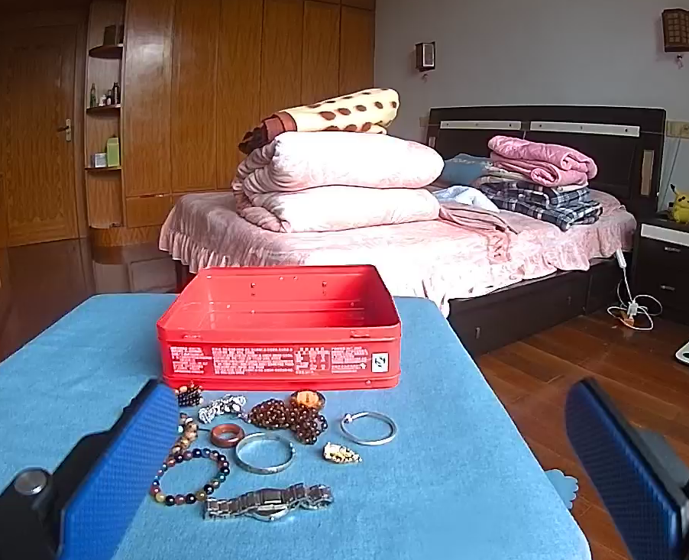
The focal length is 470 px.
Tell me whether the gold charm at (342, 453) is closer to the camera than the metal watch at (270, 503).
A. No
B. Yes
A. No

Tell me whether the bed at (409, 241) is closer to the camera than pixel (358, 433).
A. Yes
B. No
B. No

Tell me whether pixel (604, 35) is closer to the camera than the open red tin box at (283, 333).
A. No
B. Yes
A. No

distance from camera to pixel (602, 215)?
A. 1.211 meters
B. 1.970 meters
B. 1.970 meters

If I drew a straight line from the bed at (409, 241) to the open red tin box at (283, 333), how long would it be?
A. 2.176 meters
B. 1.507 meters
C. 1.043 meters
C. 1.043 meters

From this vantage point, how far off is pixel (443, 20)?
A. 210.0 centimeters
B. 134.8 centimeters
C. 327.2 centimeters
C. 327.2 centimeters

